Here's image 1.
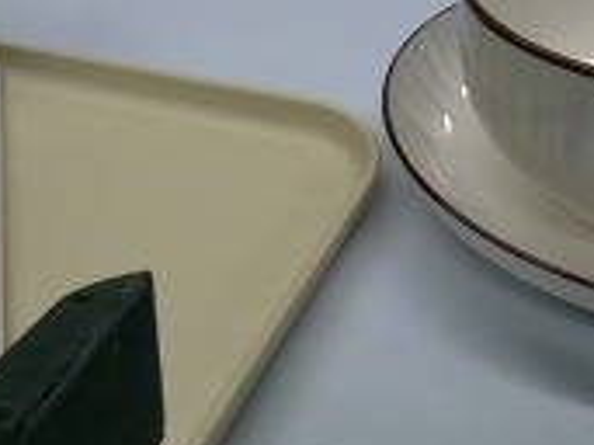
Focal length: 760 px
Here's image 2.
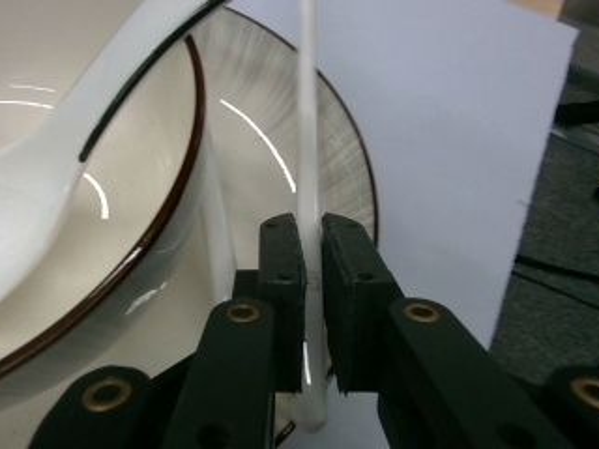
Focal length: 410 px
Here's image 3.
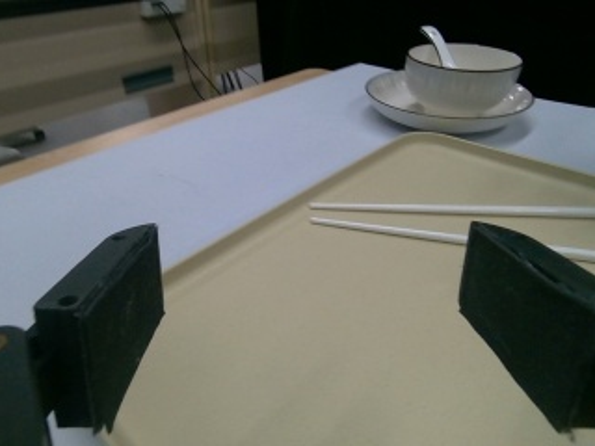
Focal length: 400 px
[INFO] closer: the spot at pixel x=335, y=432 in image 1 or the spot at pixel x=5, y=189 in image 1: the spot at pixel x=335, y=432 in image 1
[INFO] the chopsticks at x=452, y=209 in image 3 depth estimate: 31.5 centimetres
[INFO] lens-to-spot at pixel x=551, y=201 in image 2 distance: 93.4 centimetres
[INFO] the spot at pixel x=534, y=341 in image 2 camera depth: 78.7 centimetres
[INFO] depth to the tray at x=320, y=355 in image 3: 20.6 centimetres
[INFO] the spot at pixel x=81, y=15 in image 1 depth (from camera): 35.4 centimetres
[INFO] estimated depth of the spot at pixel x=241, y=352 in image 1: 18.8 centimetres
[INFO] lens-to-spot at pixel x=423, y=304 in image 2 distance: 7.3 centimetres
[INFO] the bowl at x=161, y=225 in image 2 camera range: 6.6 centimetres
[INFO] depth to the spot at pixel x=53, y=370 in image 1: 7.5 centimetres
